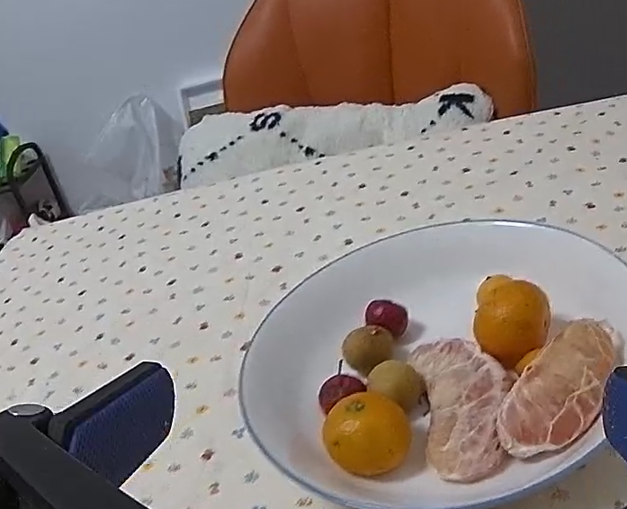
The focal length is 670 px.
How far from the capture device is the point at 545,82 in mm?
1800

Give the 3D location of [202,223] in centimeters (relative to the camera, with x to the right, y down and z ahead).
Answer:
(-9.9, -2.7, 59.7)

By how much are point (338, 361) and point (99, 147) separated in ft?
4.939

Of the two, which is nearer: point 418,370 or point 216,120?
point 418,370

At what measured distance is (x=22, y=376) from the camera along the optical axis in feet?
1.527

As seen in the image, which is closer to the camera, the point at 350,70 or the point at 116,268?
the point at 116,268

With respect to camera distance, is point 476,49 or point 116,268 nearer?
point 116,268

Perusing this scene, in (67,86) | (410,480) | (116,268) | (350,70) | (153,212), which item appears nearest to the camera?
(410,480)

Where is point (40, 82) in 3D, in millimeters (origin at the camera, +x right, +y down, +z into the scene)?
(-856, -516, 1918)

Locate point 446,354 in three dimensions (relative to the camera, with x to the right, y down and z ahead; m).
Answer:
(0.067, 0.052, 0.337)

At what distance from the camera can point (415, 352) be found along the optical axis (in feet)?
1.150

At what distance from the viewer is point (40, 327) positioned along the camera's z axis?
52.0cm

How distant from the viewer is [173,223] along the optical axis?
61.6 cm

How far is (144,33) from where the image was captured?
1.825 metres

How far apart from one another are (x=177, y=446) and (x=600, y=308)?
9.56 inches

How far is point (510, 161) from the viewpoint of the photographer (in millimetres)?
538

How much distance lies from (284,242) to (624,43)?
5.267 ft

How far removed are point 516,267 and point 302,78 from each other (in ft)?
2.193

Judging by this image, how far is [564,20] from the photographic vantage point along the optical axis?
169.7 cm

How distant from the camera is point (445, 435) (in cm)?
29.6

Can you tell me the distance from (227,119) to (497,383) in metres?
0.755

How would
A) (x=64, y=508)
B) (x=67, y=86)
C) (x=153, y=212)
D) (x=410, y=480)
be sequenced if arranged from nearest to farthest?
(x=64, y=508)
(x=410, y=480)
(x=153, y=212)
(x=67, y=86)

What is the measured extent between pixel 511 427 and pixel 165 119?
1.650m
